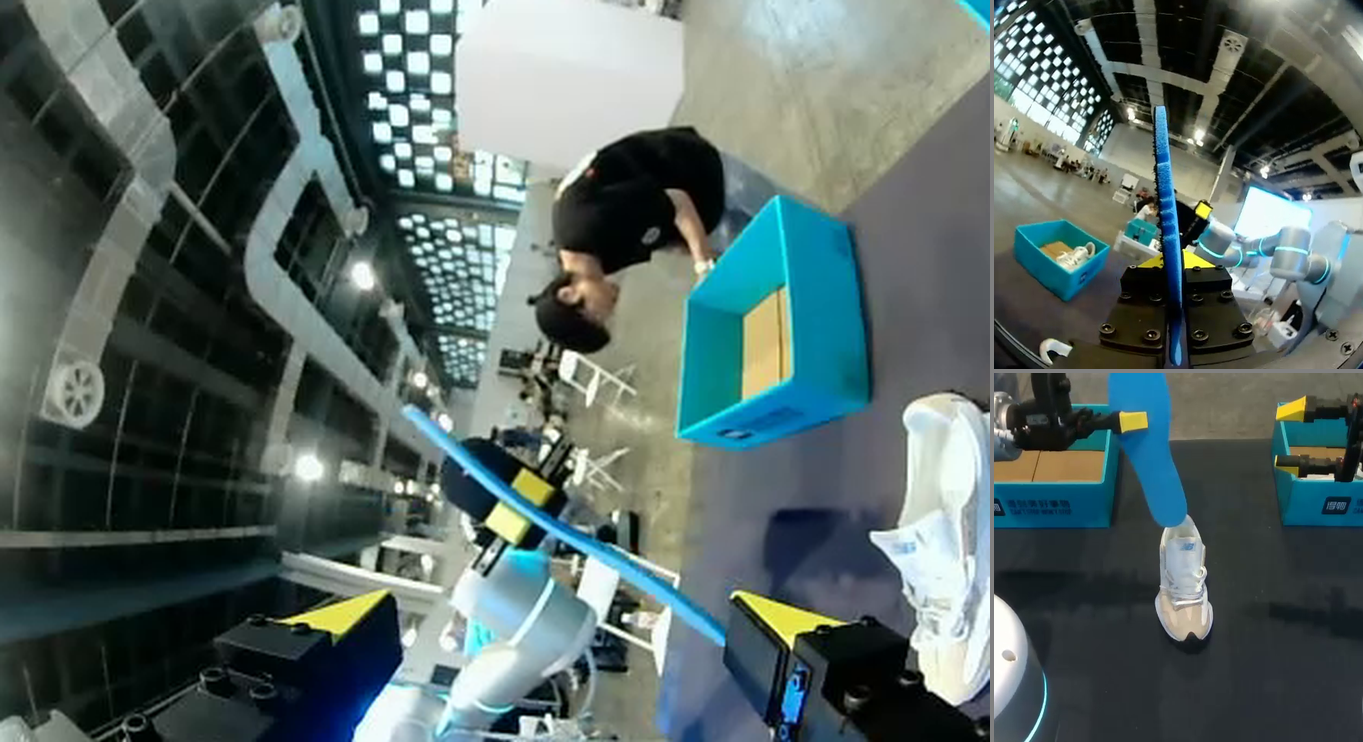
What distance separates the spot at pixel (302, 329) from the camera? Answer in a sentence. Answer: The spot at pixel (302, 329) is at a depth of 6.40 metres.
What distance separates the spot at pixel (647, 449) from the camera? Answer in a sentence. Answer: The spot at pixel (647, 449) is at a depth of 3.73 metres.
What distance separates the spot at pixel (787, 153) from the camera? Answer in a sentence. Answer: The spot at pixel (787, 153) is at a depth of 2.06 metres.
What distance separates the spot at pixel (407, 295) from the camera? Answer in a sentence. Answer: The spot at pixel (407, 295) is at a depth of 8.32 metres.
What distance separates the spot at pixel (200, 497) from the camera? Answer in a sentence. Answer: The spot at pixel (200, 497) is at a depth of 4.70 metres.
